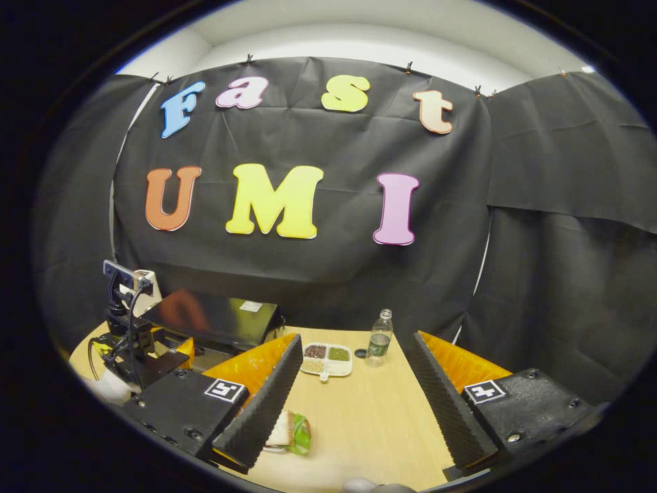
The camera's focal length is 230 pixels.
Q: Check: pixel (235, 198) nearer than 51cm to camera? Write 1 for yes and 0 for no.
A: 0
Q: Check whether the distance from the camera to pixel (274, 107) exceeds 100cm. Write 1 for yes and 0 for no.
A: 0
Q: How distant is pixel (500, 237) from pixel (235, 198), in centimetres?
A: ~102.3cm.
